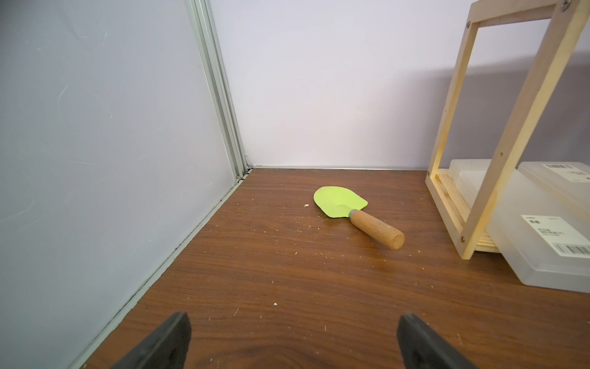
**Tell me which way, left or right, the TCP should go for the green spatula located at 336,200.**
right

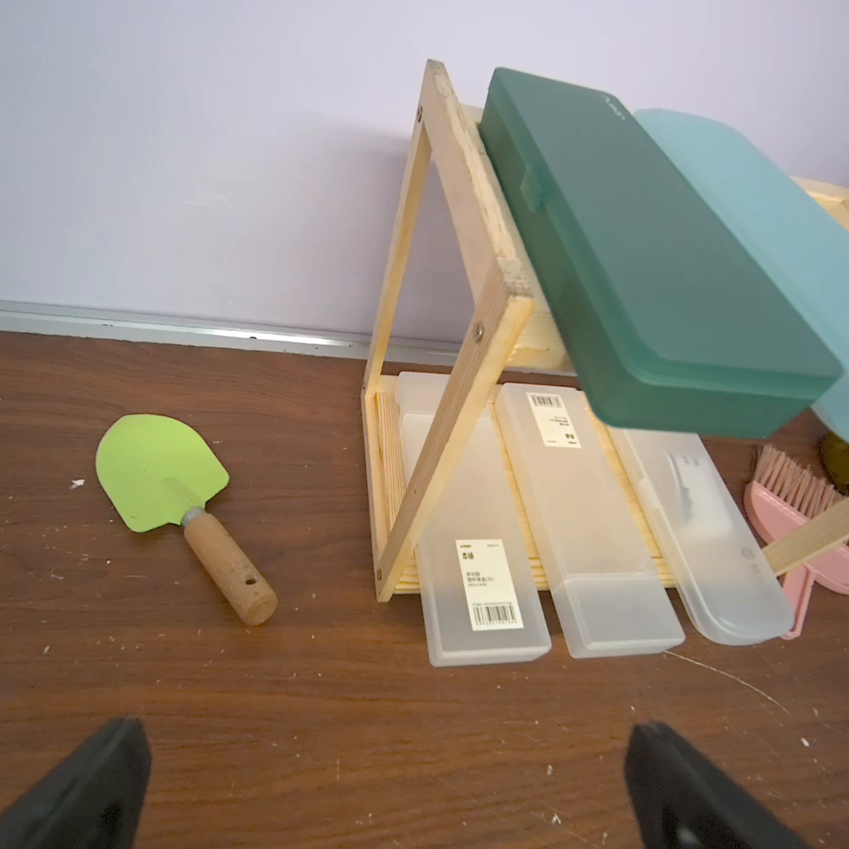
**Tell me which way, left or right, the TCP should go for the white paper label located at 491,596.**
right

